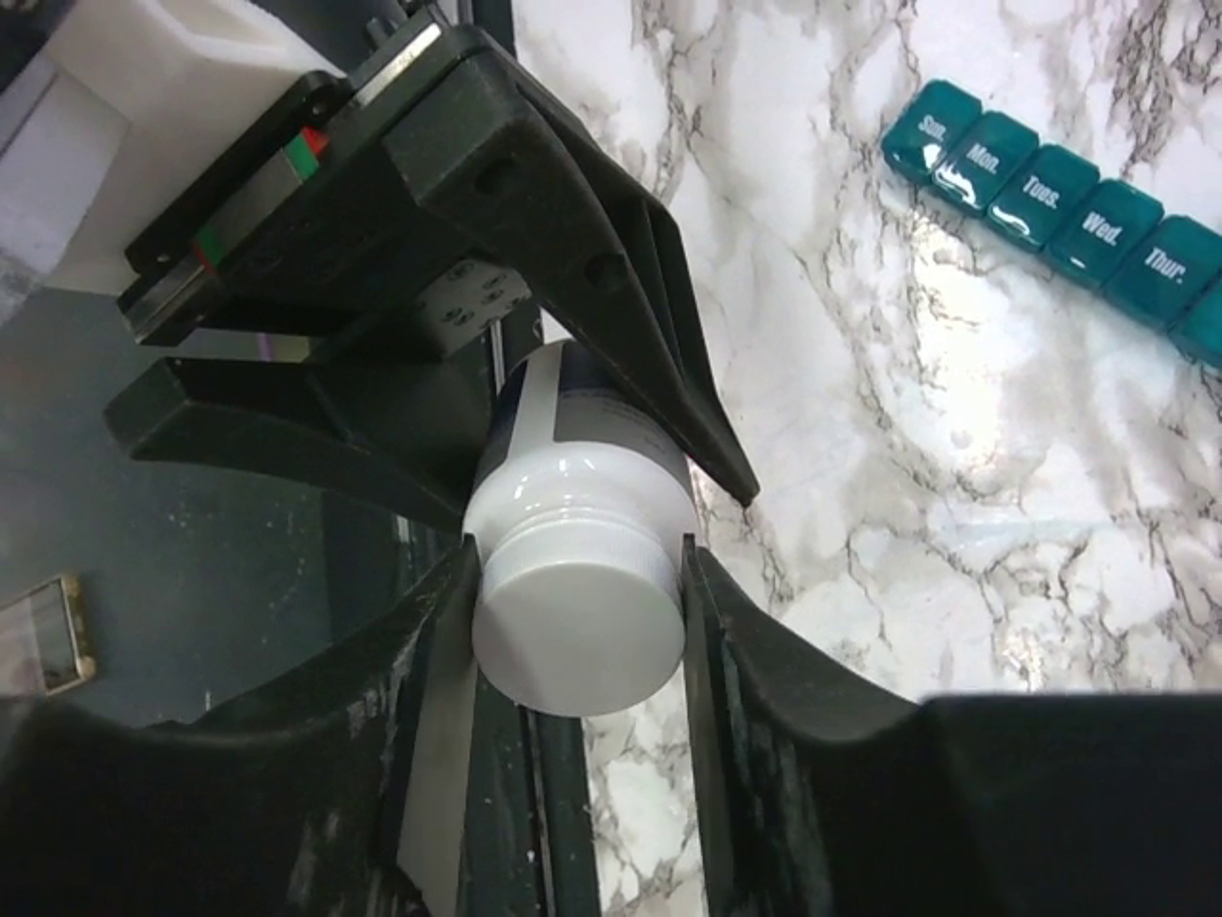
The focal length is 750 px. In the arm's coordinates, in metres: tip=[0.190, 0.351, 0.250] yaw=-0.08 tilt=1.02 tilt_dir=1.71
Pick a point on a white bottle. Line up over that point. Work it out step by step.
White bottle: at (579, 520)
Where the gripper would land: (585, 561)
Error right in the picture ≈ 0.004 m
Error up in the picture ≈ 0.008 m
Picture right, in the arm's axes = (cos(yaw), sin(yaw)) = (cos(-0.08), sin(-0.08)) = (0.997, -0.080)
Picture up, in the arm's axes = (-sin(yaw), cos(yaw)) = (0.080, 0.997)
Move = error right × picture right + error up × picture up = 0.004 × (0.997, -0.080) + 0.008 × (0.080, 0.997) = (0.005, 0.008) m
New position = tip + move = (0.190, 0.351) + (0.005, 0.008) = (0.195, 0.359) m
Distance to move = √(0.005² + 0.008²) = 0.009 m
Lined up before moving (within 0.02 m)? 0.009 < 0.02, so yes
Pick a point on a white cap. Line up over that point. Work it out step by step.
White cap: at (579, 619)
Where the gripper would land: (585, 561)
Error right in the picture ≈ 0.005 m
Error up in the picture ≈ -0.010 m
Picture right, in the arm's axes = (cos(yaw), sin(yaw)) = (cos(-0.08), sin(-0.08)) = (0.997, -0.080)
Picture up, in the arm's axes = (-sin(yaw), cos(yaw)) = (0.080, 0.997)
Move = error right × picture right + error up × picture up = 0.005 × (0.997, -0.080) + (-0.010) × (0.080, 0.997) = (0.004, -0.010) m
New position = tip + move = (0.190, 0.351) + (0.004, -0.010) = (0.194, 0.341) m
Distance to move = √(0.004² + (-0.010)²) = 0.011 m
Lined up before moving (within 0.02 m)? 0.011 < 0.02, so yes
